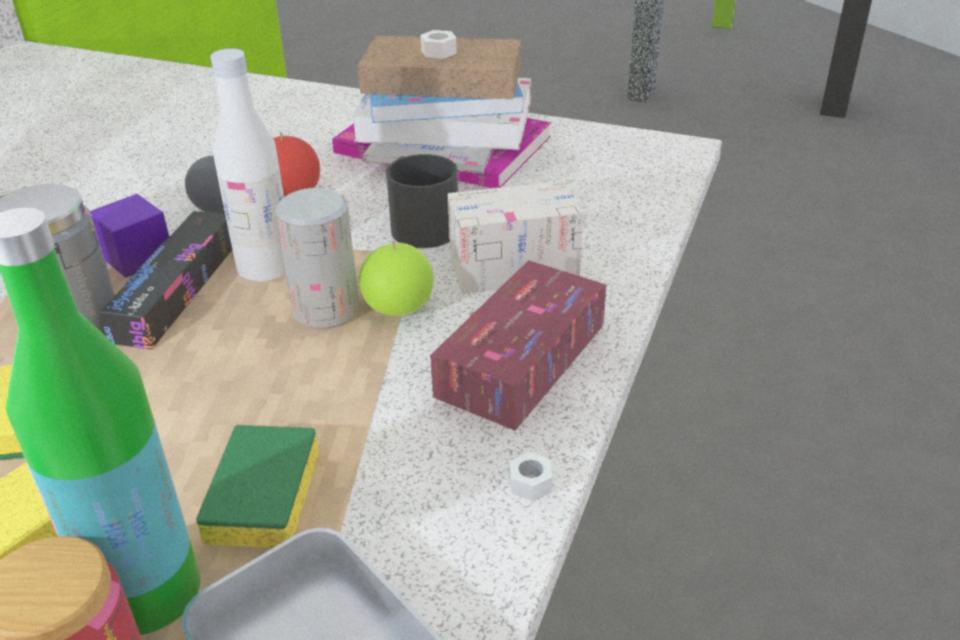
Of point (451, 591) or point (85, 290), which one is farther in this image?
point (85, 290)

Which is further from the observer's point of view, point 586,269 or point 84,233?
point 586,269

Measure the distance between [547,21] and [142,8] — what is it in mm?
2331

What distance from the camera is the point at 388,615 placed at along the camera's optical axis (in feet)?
2.110

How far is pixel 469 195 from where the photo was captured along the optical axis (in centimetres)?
95.8

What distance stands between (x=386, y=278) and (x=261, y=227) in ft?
0.509

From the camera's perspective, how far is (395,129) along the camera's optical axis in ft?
3.797

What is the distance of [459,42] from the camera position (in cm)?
118.6

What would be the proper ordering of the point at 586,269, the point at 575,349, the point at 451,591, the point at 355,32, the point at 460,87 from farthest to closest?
the point at 355,32 > the point at 460,87 > the point at 586,269 > the point at 575,349 > the point at 451,591

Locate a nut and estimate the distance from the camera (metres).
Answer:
(438,44), 1.133 metres

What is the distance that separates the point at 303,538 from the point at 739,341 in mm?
1635

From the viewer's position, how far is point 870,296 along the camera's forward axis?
226.6 cm

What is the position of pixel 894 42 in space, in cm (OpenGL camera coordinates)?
(158.9, 106.4, -361.0)

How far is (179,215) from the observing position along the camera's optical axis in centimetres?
109.4

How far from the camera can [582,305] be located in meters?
0.852

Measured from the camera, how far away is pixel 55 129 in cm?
128.8

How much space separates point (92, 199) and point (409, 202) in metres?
0.412

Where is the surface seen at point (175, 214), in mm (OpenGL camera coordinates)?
(-354, 123, -1096)
